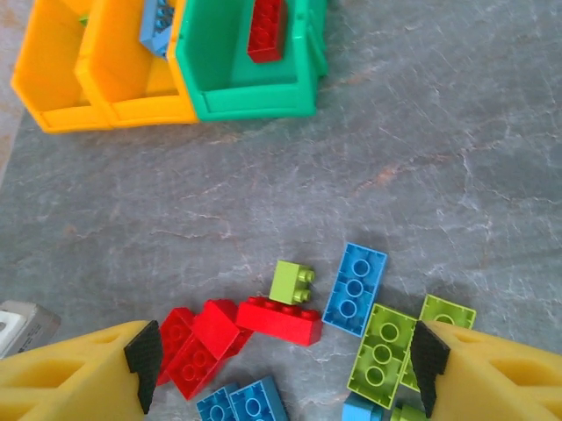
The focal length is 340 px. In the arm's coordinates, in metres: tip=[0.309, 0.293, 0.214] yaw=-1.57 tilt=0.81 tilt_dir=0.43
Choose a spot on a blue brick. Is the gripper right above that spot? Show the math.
Blue brick: at (215, 408)
Where the gripper would land: (383, 312)
Error right in the image ≈ -0.139 m
Error up in the image ≈ -0.078 m
Image right, in the arm's axes = (cos(yaw), sin(yaw)) = (cos(-1.57), sin(-1.57)) = (0.001, -1.000)
Image up, in the arm's axes = (-sin(yaw), cos(yaw)) = (1.000, 0.001)
Move = error right × image right + error up × image up = -0.139 × (0.001, -1.000) + (-0.078) × (1.000, 0.001) = (-0.078, 0.139) m
Target = tip + move = (0.309, 0.293) + (-0.078, 0.139) = (0.231, 0.432) m
Length of the move = √((-0.078)² + 0.139²) = 0.159 m
Lined up (within 0.02 m)? 0.159 ≥ 0.02, so no
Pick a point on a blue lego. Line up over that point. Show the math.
Blue lego: at (356, 287)
Where the gripper would land: (383, 312)
Error right in the image ≈ -0.020 m
Error up in the image ≈ 0.018 m
Image right, in the arm's axes = (cos(yaw), sin(yaw)) = (cos(-1.57), sin(-1.57)) = (0.001, -1.000)
Image up, in the arm's axes = (-sin(yaw), cos(yaw)) = (1.000, 0.001)
Move = error right × image right + error up × image up = -0.020 × (0.001, -1.000) + 0.018 × (1.000, 0.001) = (0.018, 0.020) m
Target = tip + move = (0.309, 0.293) + (0.018, 0.020) = (0.327, 0.313) m
Length of the move = √(0.018² + 0.020²) = 0.027 m
Lined up already (within 0.02 m)? 0.027 ≥ 0.02, so no
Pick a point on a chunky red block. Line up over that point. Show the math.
Chunky red block: at (295, 324)
Where the gripper would land: (383, 312)
Error right in the image ≈ -0.063 m
Error up in the image ≈ -0.009 m
Image right, in the arm's axes = (cos(yaw), sin(yaw)) = (cos(-1.57), sin(-1.57)) = (0.001, -1.000)
Image up, in the arm's axes = (-sin(yaw), cos(yaw)) = (1.000, 0.001)
Move = error right × image right + error up × image up = -0.063 × (0.001, -1.000) + (-0.009) × (1.000, 0.001) = (-0.009, 0.063) m
Target = tip + move = (0.309, 0.293) + (-0.009, 0.063) = (0.300, 0.356) m
Length of the move = √((-0.009)² + 0.063²) = 0.064 m
Lined up already (within 0.02 m)? 0.064 ≥ 0.02, so no
